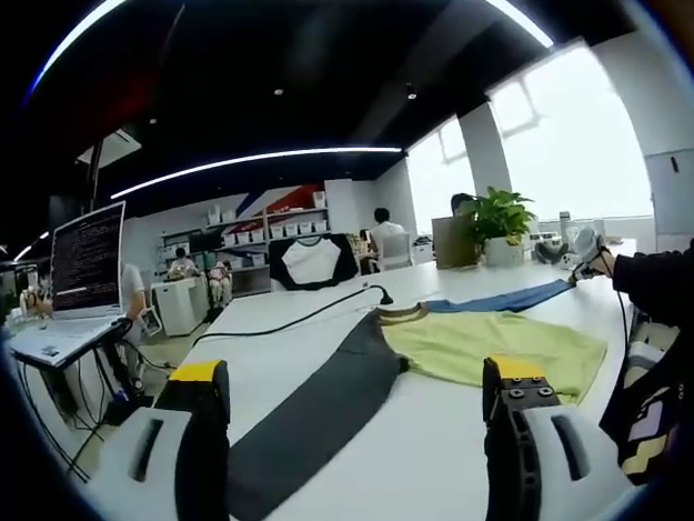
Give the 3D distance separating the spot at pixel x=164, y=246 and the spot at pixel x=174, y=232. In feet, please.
Approximately 1.5 ft.
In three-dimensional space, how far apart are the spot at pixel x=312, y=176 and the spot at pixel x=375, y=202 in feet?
Around 5.6 ft, point to point.
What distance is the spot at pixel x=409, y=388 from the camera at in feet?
Its depth is about 0.8 ft.
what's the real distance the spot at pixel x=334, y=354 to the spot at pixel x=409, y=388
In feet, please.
approx 0.5 ft
